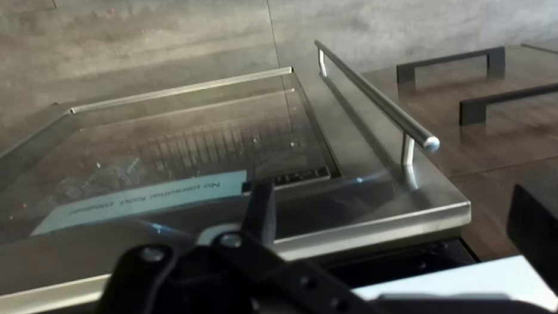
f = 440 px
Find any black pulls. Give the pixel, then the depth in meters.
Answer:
(537,92), 0.57 metres
